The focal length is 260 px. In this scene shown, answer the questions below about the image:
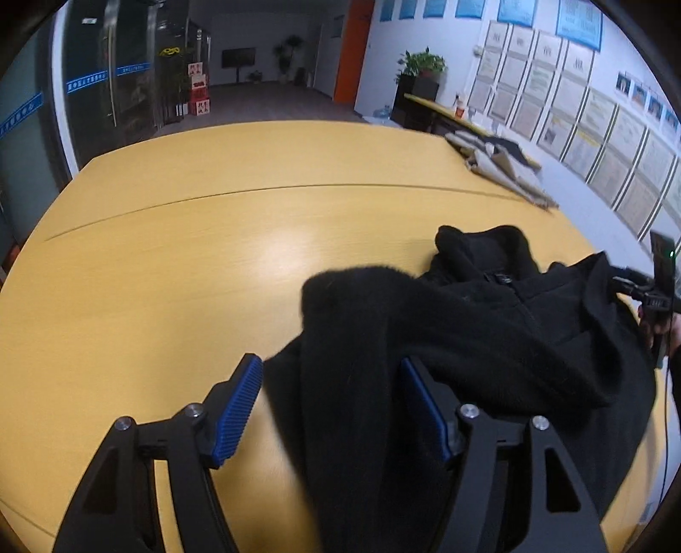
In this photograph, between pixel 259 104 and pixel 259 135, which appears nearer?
pixel 259 135

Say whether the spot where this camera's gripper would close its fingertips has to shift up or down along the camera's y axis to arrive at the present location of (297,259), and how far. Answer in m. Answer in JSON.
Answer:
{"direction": "up", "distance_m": 0.067}

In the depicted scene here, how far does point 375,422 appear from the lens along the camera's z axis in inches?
4.11

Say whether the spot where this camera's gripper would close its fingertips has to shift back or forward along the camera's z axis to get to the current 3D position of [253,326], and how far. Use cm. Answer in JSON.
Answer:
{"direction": "forward", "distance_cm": 6.6}

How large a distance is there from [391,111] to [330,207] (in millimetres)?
3102

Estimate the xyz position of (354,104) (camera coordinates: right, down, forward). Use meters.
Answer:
(0.398, -3.230, 3.659)

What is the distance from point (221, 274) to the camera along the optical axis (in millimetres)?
226

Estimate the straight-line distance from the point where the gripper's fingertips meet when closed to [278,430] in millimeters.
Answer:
66

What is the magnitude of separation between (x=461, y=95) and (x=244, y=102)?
3431 mm

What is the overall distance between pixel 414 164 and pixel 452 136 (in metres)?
0.438

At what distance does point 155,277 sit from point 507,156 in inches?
30.44

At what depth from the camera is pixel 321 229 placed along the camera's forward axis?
0.288 metres

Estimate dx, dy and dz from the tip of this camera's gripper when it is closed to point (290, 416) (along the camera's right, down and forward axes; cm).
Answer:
(-2.5, 4.1, 1.5)

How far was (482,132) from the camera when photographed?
54.52 inches

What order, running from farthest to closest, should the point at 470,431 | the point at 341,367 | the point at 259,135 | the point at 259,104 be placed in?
1. the point at 259,104
2. the point at 259,135
3. the point at 341,367
4. the point at 470,431

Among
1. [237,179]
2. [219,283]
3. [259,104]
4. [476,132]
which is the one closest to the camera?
[219,283]

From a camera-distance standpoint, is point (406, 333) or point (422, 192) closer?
point (406, 333)

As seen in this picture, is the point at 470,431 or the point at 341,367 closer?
the point at 470,431

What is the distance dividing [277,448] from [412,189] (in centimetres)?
40.7

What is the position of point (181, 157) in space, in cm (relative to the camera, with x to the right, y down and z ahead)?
(-28.4, -25.5, 39.0)

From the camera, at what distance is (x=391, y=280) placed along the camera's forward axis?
0.446 feet

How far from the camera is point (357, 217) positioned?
31.4 centimetres

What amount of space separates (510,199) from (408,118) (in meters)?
2.390

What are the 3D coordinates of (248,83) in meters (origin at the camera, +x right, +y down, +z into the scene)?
(-1.937, -4.853, 4.433)

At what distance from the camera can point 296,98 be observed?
3793 mm

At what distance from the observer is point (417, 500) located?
10.5 cm

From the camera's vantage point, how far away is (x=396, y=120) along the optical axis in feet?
7.818
